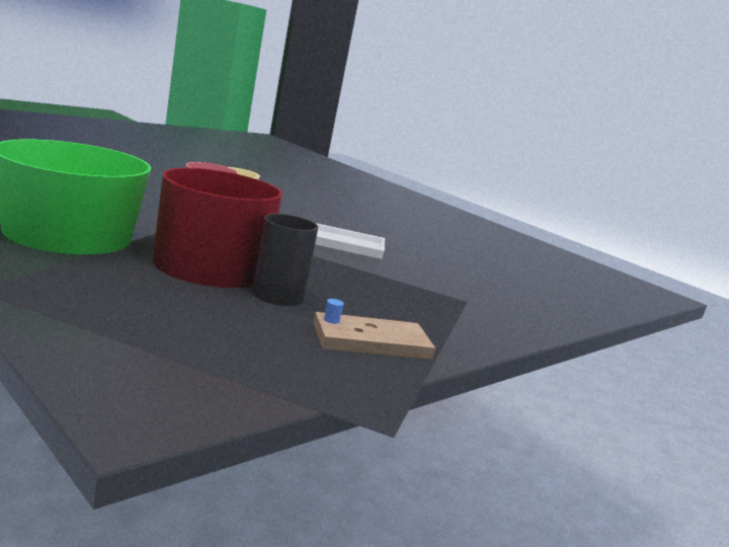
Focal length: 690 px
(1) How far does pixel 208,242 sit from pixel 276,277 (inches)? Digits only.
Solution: 3.8
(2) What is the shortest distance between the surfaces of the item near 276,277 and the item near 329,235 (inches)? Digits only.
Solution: 9.4
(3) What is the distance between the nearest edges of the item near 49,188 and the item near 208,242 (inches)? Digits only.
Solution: 1.0
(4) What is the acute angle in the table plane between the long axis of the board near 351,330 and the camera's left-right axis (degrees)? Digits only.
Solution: 13
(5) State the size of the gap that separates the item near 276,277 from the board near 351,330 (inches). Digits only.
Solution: 2.0
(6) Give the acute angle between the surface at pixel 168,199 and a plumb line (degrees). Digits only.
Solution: 0
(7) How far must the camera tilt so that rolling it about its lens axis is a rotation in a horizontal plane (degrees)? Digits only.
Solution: 73
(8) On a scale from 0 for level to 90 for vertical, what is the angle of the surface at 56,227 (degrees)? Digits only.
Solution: 81
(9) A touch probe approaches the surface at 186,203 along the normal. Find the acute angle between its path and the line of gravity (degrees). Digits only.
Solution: 90
